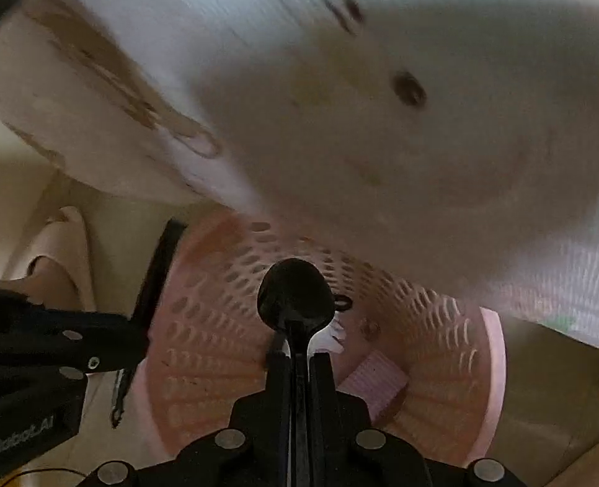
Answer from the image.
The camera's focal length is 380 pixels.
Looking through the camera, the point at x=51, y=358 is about 9.2 cm away.
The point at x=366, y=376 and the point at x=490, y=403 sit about 20.4 cm from each other.
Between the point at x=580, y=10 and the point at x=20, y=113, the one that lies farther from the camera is the point at x=20, y=113.
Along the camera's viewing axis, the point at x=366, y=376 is 38.6 cm out.
